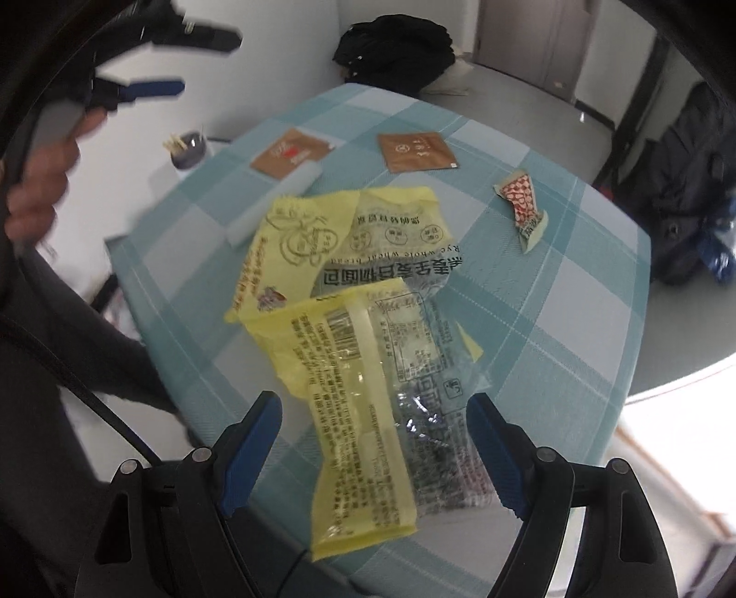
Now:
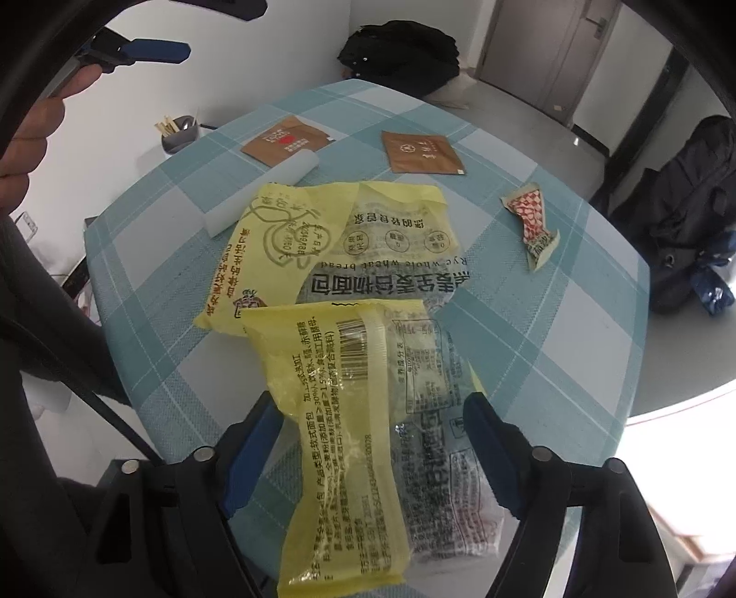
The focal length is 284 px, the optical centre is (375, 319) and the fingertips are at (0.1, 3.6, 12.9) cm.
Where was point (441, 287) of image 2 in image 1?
[437, 270]
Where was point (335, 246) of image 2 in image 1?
[342, 245]
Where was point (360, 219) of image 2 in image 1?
[363, 220]
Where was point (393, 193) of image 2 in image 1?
[390, 196]
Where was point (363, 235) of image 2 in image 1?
[366, 234]
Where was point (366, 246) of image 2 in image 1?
[369, 243]
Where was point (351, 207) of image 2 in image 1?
[354, 211]
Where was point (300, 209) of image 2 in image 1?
[310, 217]
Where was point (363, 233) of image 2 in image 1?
[366, 232]
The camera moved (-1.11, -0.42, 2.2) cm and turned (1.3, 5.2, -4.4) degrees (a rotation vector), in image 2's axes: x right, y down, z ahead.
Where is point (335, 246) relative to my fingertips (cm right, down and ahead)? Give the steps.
Match in image 1: (342, 245)
Lens distortion: small
Without the rotation = (342, 245) rotated by (-1.3, -5.2, 4.4) degrees = (321, 248)
Disparity in x = 321 - 335 = -14 px
Pixels from centre = 321 - 375 = -54 px
Depth = (focal length × move right - pixels from centre × move ahead) / disparity = (284 × (-1.11) - (-54) × 2.2) / (-14) = (-315.24 - (-118.8)) / (-14) = -196.44 / (-14) = 14.0 cm
Right of the camera = (x - centre x) × depth / focal length = (335 - 375) × 14.0 / 284 = -2.0 cm
Down from the camera = (y - centre y) × depth / focal length = (246 - 319) × 14.0 / 284 = -3.6 cm
Offset = (right, down, depth) - fingertips = (-2.0, -3.6, 14.0) - (0.1, 3.6, 12.9) = (-2.1, -7.2, 1.1) cm
Is that point where the fingertips would close? no
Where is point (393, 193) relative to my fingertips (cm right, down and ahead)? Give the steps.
Match in image 1: (390, 196)
Lens distortion: small
Without the rotation = (390, 196) rotated by (-1.3, -5.2, 4.4) degrees = (373, 204)
Disparity in x = 373 - 393 = -20 px
Pixels from centre = 373 - 375 = -2 px
Depth = (focal length × move right - pixels from centre × move ahead) / disparity = (284 × (-1.11) - (-2) × 2.2) / (-20) = (-315.24 - (-4.4)) / (-20) = -310.84 / (-20) = 15.5 cm
Right of the camera ≈ 1.1 cm
Down from the camera ≈ -7.5 cm
Offset = (right, down, depth) - fingertips = (1.1, -7.5, 15.5) - (0.1, 3.6, 12.9) = (1.0, -11.1, 2.6) cm
Is that point where the fingertips would close? no
